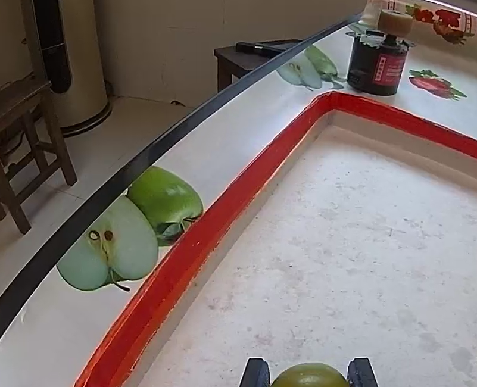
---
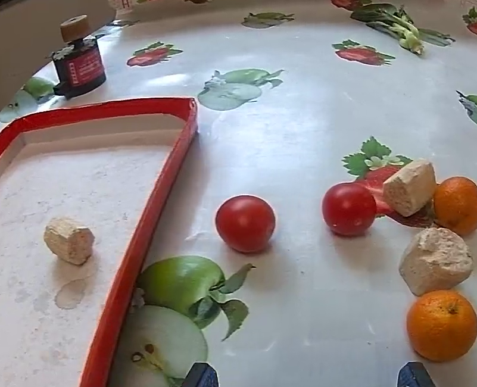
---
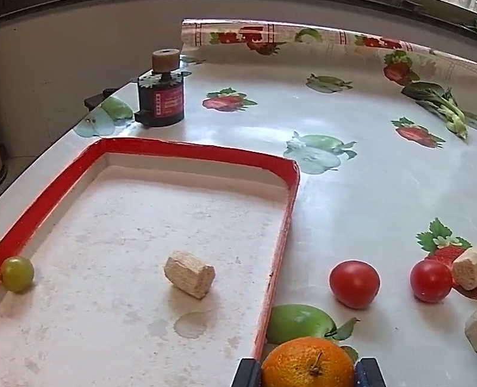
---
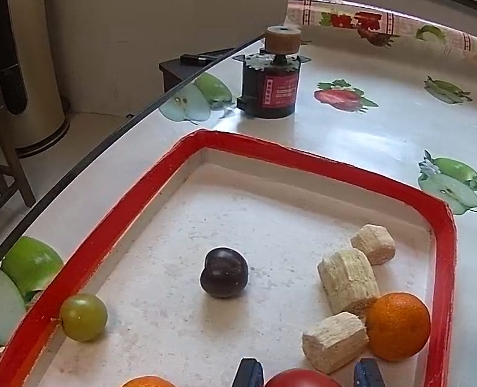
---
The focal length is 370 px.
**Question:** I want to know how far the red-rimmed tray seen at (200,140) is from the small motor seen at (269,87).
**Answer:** approximately 10.3 cm

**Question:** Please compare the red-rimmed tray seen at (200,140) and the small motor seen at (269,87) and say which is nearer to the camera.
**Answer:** the red-rimmed tray

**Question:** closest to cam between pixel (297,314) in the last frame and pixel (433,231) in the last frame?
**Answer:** pixel (297,314) in the last frame

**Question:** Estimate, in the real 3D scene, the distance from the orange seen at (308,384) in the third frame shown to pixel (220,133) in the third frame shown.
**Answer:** approximately 36.3 cm

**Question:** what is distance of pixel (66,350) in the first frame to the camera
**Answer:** approximately 14.6 cm

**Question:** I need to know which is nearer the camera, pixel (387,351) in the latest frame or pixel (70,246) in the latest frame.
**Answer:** pixel (387,351) in the latest frame

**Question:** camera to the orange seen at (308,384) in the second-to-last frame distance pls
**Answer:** approximately 9.9 cm

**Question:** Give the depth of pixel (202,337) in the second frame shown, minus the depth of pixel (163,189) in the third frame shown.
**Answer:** -16.3 cm

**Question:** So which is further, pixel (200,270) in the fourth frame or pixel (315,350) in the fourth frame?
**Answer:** pixel (200,270) in the fourth frame

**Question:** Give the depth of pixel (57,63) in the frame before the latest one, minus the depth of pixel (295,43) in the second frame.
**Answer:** 113.9 cm

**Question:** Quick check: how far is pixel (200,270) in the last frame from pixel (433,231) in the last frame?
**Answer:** approximately 16.7 cm

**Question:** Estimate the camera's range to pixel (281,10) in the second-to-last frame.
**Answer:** approximately 131.7 cm

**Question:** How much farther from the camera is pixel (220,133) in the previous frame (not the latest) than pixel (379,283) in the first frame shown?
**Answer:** 25.9 cm

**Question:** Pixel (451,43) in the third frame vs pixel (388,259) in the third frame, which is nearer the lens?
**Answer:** pixel (388,259) in the third frame

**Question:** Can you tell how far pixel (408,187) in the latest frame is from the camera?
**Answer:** approximately 24.3 cm

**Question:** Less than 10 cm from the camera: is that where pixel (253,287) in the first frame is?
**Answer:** no

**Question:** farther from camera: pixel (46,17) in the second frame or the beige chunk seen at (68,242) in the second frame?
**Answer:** pixel (46,17) in the second frame

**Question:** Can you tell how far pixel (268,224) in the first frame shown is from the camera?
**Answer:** approximately 21.1 cm

